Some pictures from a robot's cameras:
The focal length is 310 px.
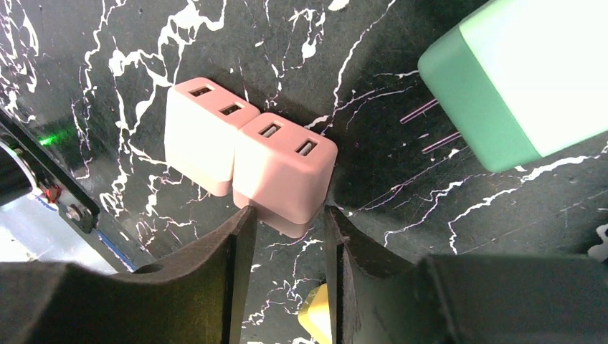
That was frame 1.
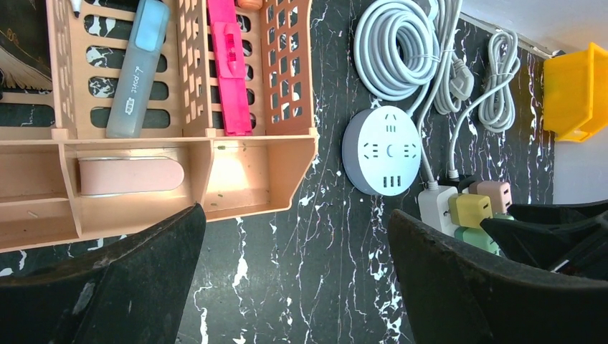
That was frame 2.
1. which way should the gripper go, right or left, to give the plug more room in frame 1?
Right
